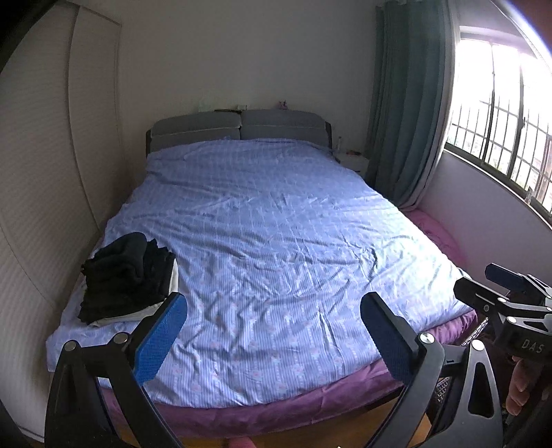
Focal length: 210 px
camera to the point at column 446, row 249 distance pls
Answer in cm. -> Roughly 119.7 cm from the viewpoint.
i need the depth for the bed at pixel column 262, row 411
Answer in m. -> It's roughly 0.394 m from the lens.
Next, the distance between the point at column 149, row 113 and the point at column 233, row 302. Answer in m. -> My estimate is 2.247 m.
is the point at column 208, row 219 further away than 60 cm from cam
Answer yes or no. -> Yes
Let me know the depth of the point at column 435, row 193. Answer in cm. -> It's 143.2 cm away.
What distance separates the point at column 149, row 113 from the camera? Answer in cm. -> 175.6 cm.
